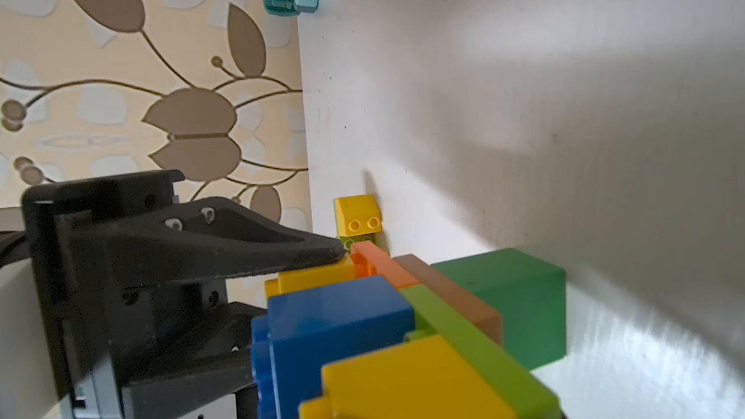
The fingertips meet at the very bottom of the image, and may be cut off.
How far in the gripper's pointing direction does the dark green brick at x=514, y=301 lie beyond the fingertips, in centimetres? 3.7 cm
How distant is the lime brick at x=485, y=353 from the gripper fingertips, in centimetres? 2.8 cm
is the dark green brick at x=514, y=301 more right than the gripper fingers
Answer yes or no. yes
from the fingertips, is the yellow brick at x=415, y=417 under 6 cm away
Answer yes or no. yes
